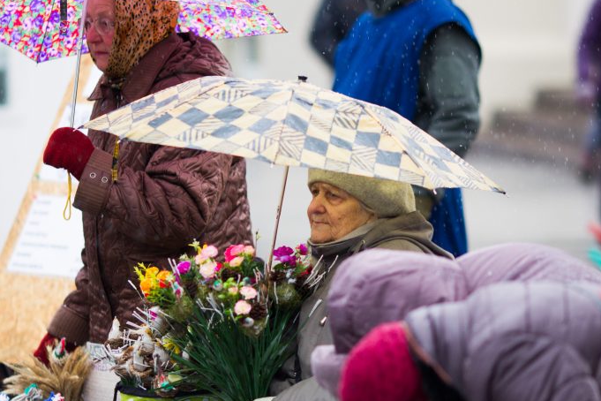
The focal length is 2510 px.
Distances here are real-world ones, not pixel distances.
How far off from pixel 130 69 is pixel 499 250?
3042 mm

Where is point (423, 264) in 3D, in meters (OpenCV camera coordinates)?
(0.27, 0.14, 5.51)

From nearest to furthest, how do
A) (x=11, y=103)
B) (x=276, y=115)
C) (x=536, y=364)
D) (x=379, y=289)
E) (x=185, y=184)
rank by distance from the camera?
(x=536, y=364)
(x=379, y=289)
(x=276, y=115)
(x=185, y=184)
(x=11, y=103)

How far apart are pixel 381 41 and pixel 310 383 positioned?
10.7 feet

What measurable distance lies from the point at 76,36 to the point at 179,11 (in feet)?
2.30

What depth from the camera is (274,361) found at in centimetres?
712

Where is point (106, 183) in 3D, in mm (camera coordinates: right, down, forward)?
(-602, -53, 7782)

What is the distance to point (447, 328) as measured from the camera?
15.5 feet

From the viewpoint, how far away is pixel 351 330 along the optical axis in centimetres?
559

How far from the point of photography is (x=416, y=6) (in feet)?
32.3

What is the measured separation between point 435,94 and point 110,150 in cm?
170

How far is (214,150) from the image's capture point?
6397 millimetres

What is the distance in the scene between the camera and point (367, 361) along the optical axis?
475 centimetres

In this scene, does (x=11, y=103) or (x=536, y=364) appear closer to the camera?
(x=536, y=364)

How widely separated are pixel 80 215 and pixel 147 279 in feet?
11.8

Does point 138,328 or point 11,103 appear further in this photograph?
point 11,103

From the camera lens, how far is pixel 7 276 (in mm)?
10673

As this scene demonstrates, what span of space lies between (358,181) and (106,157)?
3.20 feet

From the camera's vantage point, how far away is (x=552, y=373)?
4.56 metres

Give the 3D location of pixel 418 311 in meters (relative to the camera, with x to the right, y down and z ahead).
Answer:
(0.23, 0.22, 4.88)

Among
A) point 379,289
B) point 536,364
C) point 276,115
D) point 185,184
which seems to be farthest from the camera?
point 185,184

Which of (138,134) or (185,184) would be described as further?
(185,184)

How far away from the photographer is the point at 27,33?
9.35 meters
